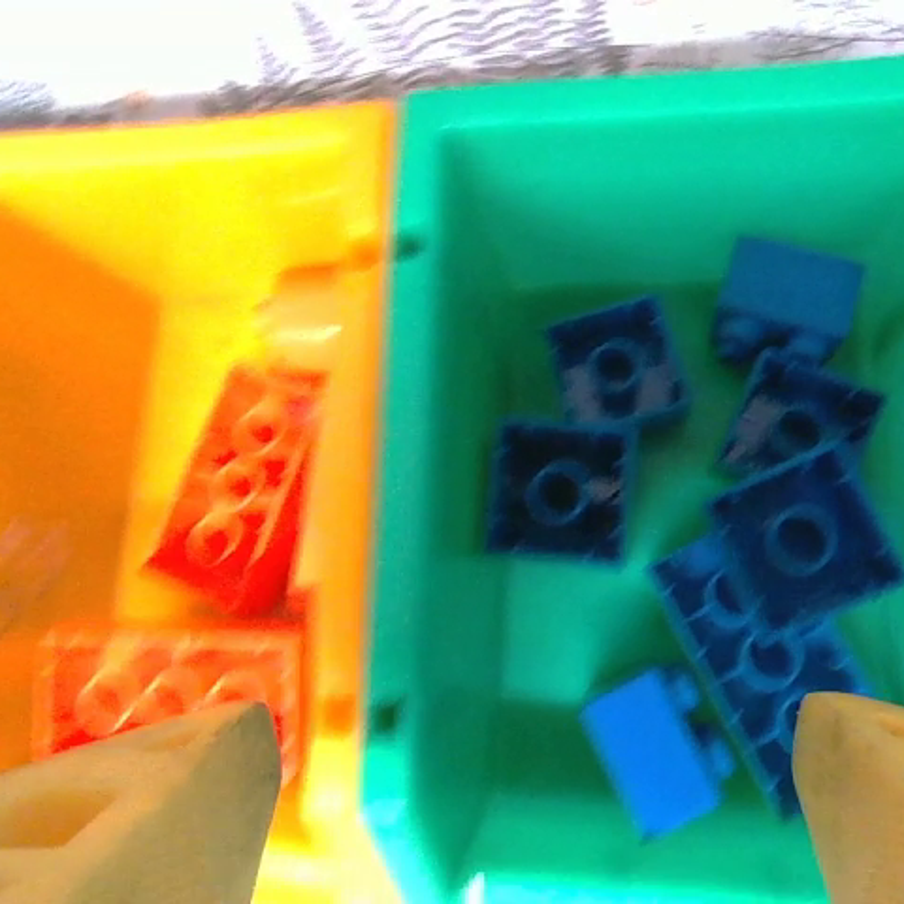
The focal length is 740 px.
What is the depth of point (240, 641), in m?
0.168
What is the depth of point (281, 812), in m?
0.168
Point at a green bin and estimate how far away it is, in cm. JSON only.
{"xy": [565, 198], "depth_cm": 16.7}
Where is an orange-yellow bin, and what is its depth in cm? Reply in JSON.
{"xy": [100, 264], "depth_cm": 20.6}
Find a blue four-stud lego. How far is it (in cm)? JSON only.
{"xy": [788, 296], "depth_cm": 17.5}
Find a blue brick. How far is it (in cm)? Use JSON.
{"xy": [665, 763], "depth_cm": 15.9}
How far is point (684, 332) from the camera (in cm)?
20.6
